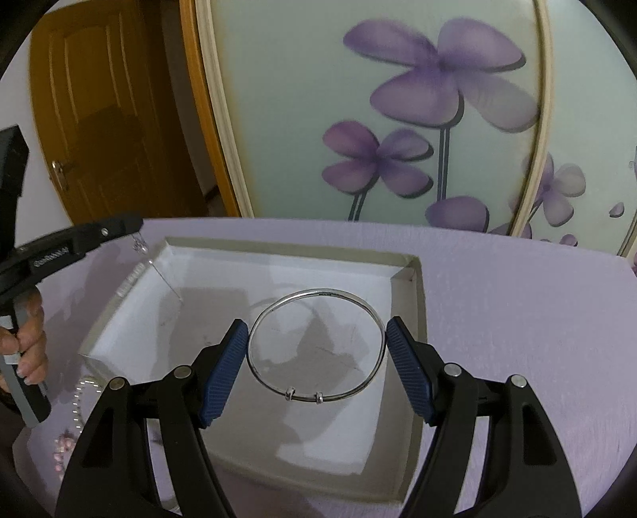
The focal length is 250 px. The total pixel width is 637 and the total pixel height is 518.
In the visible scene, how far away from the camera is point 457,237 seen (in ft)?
0.806

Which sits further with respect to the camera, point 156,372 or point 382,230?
point 382,230

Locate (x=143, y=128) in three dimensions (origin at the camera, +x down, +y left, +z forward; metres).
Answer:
(-0.799, 1.068, 1.060)

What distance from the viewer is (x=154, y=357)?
16.2 cm

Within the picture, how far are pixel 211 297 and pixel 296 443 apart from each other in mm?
149

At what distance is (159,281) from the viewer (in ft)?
0.752

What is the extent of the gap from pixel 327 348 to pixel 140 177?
156.4cm

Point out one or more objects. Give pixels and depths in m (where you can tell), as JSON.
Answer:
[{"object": "shallow white tray", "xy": [414, 279], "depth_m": 0.195}, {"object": "lilac table", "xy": [518, 319], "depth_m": 0.157}, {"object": "silver bangle", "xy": [317, 343]}]

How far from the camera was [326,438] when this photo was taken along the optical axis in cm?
12.1

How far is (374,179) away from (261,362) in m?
0.516

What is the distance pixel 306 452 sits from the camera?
0.376 ft

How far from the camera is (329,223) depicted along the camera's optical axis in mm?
290

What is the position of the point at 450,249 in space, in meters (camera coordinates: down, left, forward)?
(-0.010, -0.139, 0.233)

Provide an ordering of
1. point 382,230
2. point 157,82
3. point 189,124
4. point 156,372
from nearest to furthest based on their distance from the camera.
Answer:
point 156,372
point 382,230
point 157,82
point 189,124

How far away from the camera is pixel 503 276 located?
194mm

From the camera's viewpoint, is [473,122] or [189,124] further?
[189,124]

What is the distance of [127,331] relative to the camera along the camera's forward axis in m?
0.180

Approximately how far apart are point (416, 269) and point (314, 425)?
0.143m
